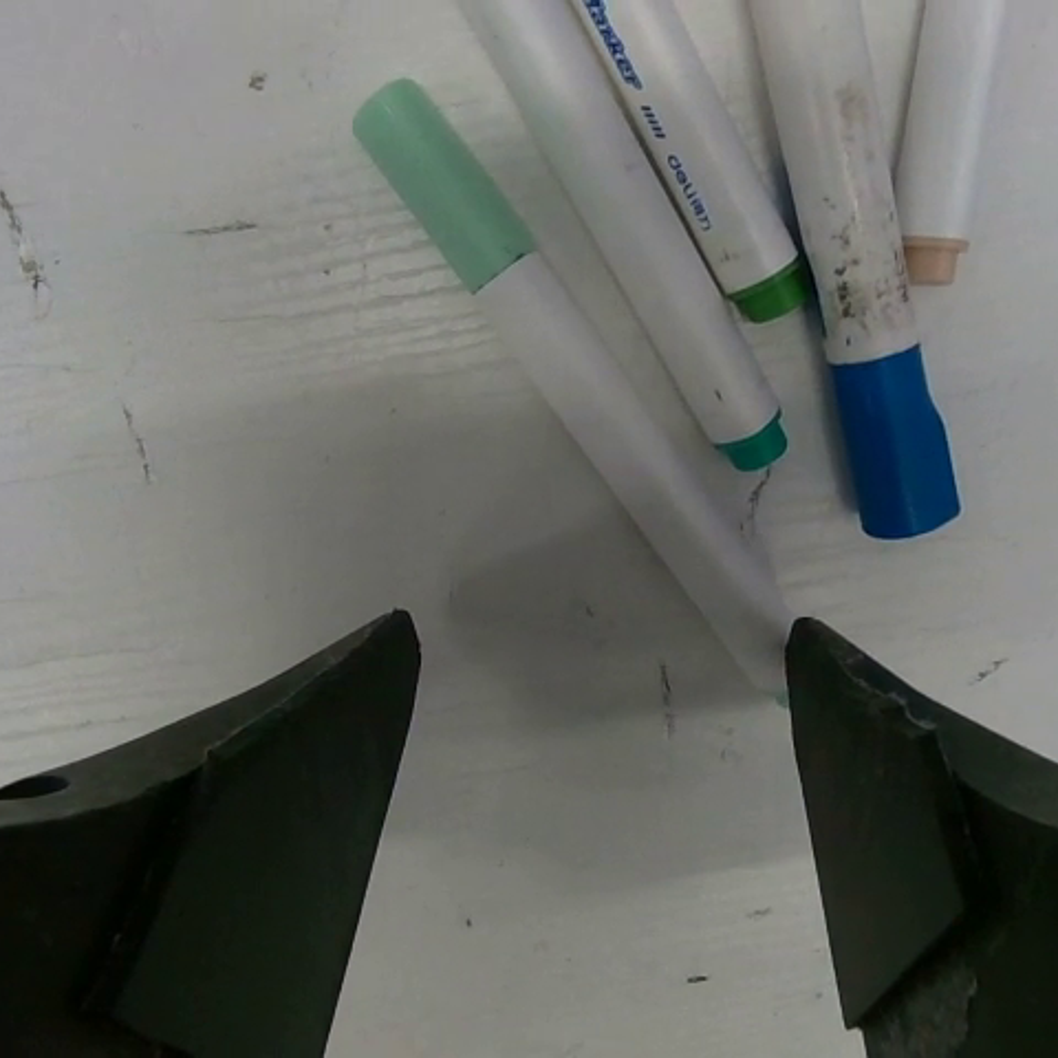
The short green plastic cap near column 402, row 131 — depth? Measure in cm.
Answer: 13 cm
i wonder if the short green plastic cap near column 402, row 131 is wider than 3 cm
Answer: no
